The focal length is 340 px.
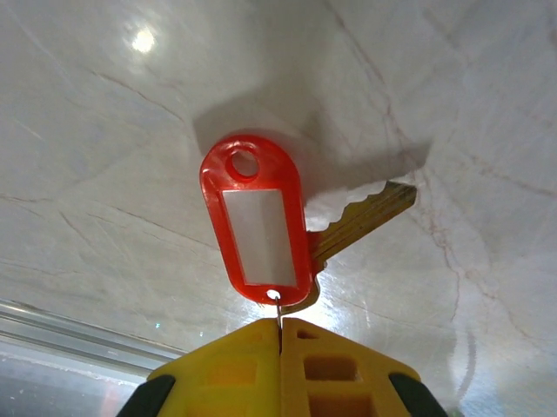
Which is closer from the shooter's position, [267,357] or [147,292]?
[267,357]

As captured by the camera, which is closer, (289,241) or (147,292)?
(289,241)

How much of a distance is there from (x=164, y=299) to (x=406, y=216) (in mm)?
92

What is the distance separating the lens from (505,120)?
60 mm

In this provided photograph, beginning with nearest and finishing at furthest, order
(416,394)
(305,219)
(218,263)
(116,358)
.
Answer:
(416,394), (305,219), (218,263), (116,358)

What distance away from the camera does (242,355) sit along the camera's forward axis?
0.072 meters

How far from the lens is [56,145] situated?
0.249 feet

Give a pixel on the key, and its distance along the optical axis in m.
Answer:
[365, 215], 0.082 m

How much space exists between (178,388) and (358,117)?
5.9cm

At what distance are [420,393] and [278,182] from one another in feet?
0.152

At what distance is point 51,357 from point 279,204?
20.2 centimetres

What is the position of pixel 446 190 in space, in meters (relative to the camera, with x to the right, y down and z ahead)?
(0.038, -0.004, 0.074)

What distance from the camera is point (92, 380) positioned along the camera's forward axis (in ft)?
0.759

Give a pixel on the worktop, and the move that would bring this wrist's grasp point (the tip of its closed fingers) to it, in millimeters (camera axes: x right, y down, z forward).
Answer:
(452, 104), offset (30, -53, -34)

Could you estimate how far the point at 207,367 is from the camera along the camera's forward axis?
0.069 meters

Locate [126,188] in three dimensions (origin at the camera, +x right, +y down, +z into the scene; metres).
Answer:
(-0.037, -0.005, 0.084)

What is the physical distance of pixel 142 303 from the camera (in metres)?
0.133

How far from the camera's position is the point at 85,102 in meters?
0.067

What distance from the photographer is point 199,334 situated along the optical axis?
15.1 cm
